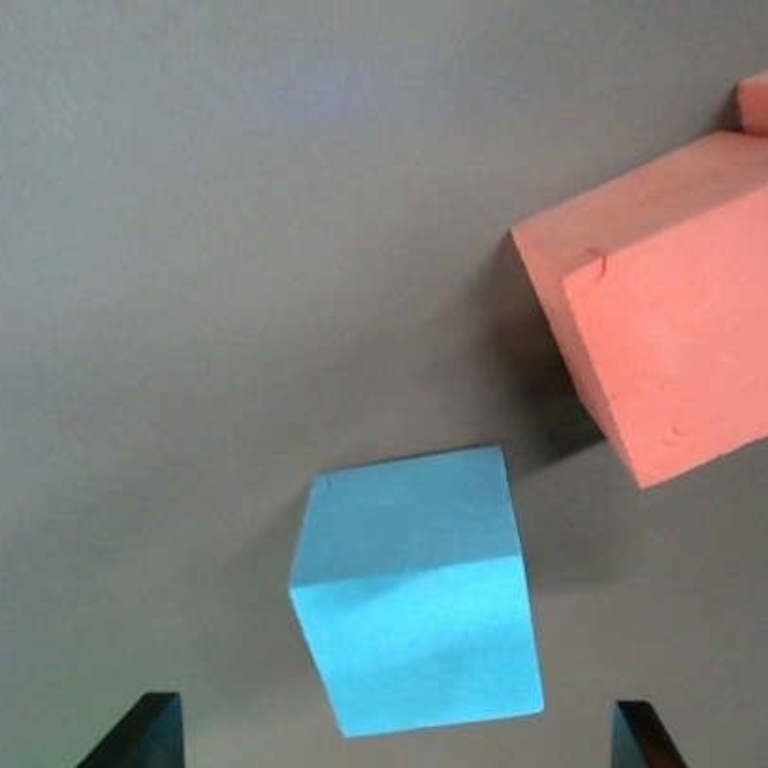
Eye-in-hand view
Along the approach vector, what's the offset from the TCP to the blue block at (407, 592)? roughly 2.6 cm
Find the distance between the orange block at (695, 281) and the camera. roughly 15.6 cm
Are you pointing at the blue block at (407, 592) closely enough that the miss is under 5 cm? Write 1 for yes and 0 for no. 1
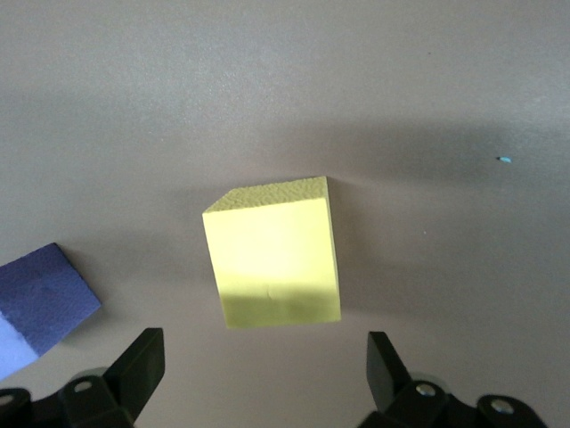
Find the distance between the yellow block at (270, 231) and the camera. roughly 16.2 cm
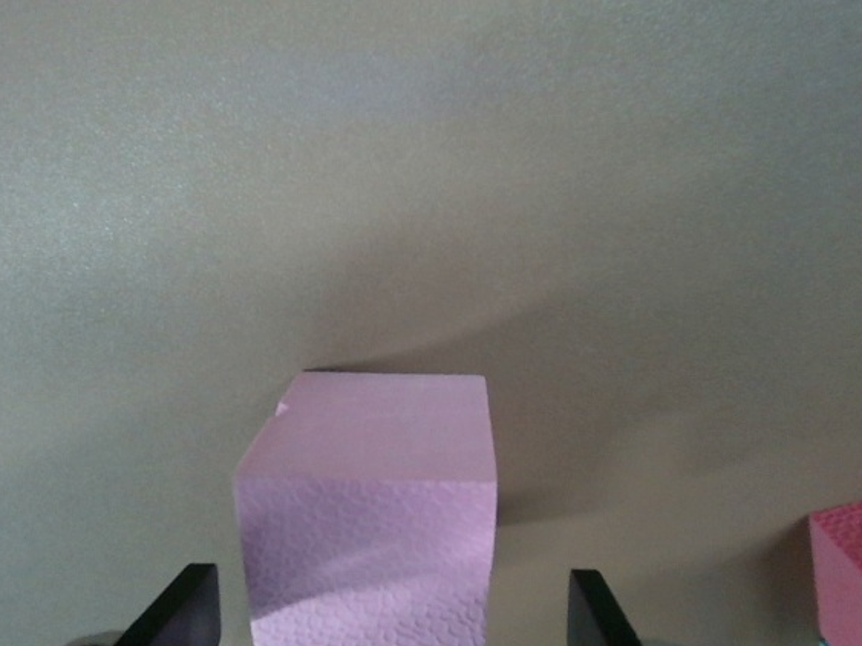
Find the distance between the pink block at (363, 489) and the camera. roughly 13.2 cm
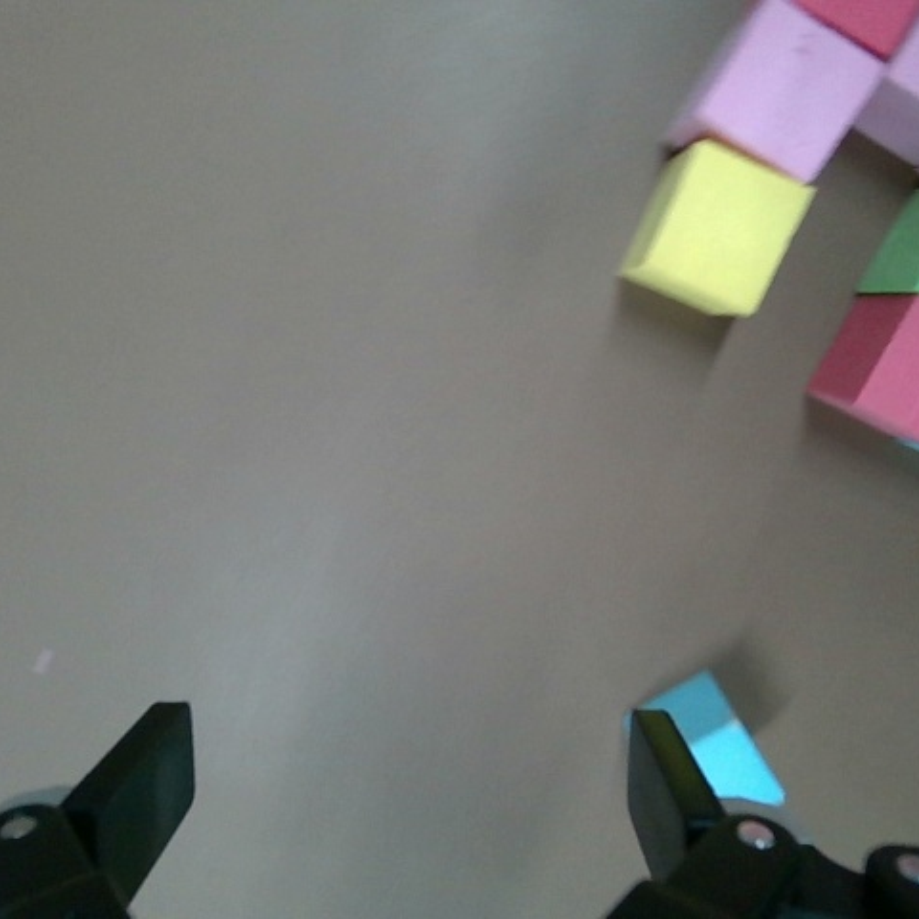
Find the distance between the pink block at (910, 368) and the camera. roughly 36.7 cm
